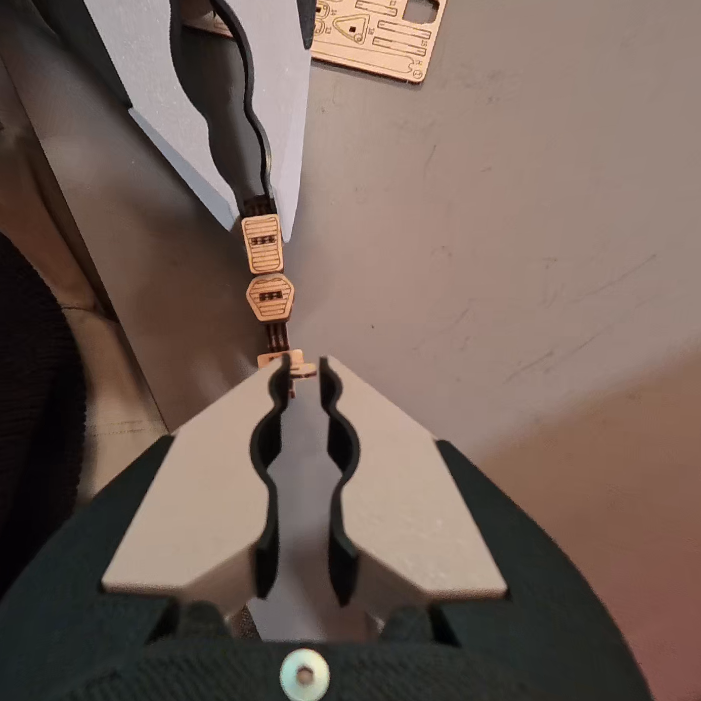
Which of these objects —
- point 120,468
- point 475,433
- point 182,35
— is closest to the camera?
point 475,433

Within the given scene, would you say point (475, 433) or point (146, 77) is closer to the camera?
point (146, 77)

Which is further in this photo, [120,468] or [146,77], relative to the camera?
[120,468]

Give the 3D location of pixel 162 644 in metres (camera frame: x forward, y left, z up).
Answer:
(0.049, 0.026, -0.040)

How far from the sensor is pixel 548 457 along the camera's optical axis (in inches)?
7.89

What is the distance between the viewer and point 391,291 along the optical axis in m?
0.211

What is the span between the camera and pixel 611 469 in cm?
20.2

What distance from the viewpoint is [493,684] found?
47mm

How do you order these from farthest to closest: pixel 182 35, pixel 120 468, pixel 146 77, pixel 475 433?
pixel 120 468
pixel 182 35
pixel 475 433
pixel 146 77

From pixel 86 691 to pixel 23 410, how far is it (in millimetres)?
213

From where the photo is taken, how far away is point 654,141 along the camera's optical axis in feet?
0.778

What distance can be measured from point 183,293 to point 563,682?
0.657 ft

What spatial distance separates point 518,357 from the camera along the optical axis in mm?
209

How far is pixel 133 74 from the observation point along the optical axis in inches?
5.43

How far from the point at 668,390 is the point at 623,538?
0.074 metres

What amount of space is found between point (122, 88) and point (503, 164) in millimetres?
177

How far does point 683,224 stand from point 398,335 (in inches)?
5.97

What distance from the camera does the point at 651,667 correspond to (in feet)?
0.604

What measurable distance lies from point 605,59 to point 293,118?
0.186 meters

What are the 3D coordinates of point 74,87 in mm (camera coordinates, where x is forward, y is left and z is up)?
(218, 147, 137)

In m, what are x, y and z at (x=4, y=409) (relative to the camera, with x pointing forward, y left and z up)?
(0.189, 0.178, -0.031)

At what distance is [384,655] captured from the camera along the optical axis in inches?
1.91
